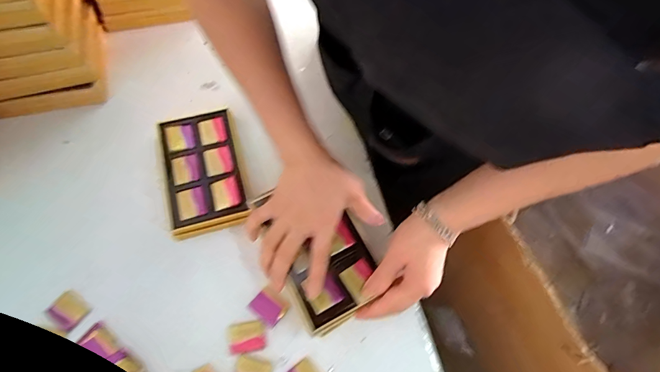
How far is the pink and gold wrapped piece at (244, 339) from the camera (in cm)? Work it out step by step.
Edges: (227, 337), (265, 337)
Physical span: about 4.4 cm
Span in pixels = 265 - 227 = 38 px
Focal length: about 370 px
Distance = focal length * physical span / span in pixels = 370 * 4.4 / 38 = 42.8 cm
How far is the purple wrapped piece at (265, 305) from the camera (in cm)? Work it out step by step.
Edges: (256, 295), (282, 317)
Physical span: about 4.2 cm
Span in pixels = sqrt((282 - 256)^2 + (317 - 295)^2) = 34 px
Distance = focal length * physical span / span in pixels = 370 * 4.2 / 34 = 45.7 cm
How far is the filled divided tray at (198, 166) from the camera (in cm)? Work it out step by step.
Edges: (189, 116), (213, 230)
Physical span: about 15.8 cm
Span in pixels = sqrt((213 - 189)^2 + (230 - 116)^2) = 116 px
Distance = focal length * physical span / span in pixels = 370 * 15.8 / 116 = 50.4 cm
